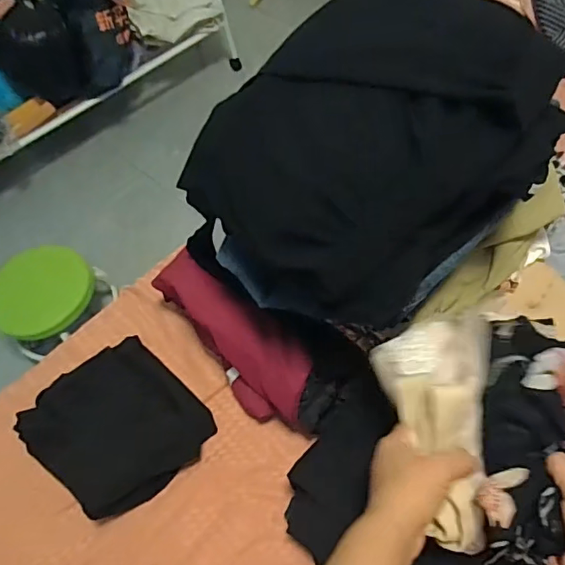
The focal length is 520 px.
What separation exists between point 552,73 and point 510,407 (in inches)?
12.18

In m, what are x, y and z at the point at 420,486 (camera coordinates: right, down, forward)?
(0.108, 0.159, 0.384)

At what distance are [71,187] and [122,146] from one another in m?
0.22

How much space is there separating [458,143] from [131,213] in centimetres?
160.5

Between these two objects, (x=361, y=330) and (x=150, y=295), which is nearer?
(x=361, y=330)

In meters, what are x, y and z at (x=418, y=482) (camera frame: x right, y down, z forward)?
(0.106, 0.156, 0.384)

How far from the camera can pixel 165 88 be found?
5.946 feet

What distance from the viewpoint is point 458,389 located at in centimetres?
41.2

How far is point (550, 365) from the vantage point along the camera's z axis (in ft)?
1.30

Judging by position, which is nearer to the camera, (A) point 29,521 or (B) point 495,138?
(B) point 495,138

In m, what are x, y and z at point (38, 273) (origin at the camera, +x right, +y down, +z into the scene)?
(-0.580, -0.016, 1.291)

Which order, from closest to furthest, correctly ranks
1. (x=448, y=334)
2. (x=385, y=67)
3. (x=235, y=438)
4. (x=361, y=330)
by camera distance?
(x=385, y=67) → (x=448, y=334) → (x=361, y=330) → (x=235, y=438)

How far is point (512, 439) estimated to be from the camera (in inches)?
16.15

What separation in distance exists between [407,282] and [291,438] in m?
0.30

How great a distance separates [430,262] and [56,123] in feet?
4.88

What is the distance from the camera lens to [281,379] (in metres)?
0.61

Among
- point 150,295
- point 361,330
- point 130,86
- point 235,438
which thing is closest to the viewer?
point 361,330

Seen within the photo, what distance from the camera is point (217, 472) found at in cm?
66.1

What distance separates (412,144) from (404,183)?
1.24 inches

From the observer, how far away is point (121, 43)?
161.8cm

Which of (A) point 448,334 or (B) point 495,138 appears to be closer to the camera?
(B) point 495,138

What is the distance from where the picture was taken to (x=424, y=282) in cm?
49.9

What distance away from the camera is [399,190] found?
43.0 cm
